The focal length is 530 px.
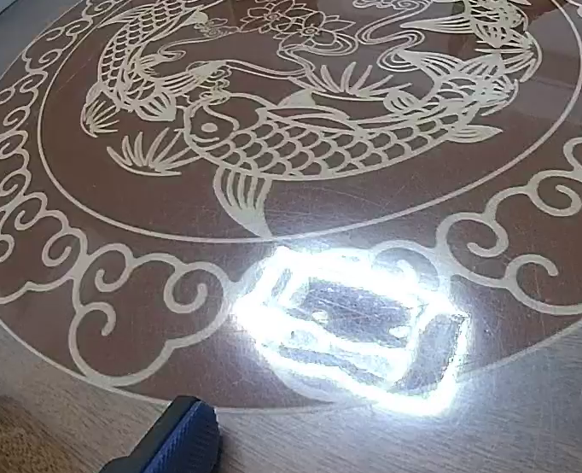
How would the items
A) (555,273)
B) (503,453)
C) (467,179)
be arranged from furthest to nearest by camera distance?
(467,179), (555,273), (503,453)

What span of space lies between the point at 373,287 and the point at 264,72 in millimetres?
102

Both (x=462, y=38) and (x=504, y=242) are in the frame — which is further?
(x=462, y=38)

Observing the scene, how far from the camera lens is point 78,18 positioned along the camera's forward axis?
270 mm

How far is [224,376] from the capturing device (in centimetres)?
11.5

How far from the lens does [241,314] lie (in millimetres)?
124

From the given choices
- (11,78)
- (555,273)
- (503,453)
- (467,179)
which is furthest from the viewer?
(11,78)

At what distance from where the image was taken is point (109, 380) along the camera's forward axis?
121 millimetres

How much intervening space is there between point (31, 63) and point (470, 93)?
224mm

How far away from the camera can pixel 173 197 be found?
0.508 ft

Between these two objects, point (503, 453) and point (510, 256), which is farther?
point (510, 256)

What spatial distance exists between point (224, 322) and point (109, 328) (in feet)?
0.11

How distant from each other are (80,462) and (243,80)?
0.14 metres

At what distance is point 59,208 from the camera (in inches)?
6.47

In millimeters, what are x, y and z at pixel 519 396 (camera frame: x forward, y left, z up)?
(96, -45, -33)

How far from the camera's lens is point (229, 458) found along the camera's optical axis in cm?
10.3

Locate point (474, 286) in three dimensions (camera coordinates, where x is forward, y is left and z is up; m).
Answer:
(0.115, -0.042, -0.012)

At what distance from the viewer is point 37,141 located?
0.20 meters

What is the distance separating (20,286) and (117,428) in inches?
2.44

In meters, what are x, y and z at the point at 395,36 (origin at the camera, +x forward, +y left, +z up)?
(0.188, -0.037, 0.076)

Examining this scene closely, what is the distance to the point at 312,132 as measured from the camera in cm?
15.9

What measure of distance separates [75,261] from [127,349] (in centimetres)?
3.8

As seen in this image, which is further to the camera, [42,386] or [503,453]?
[42,386]
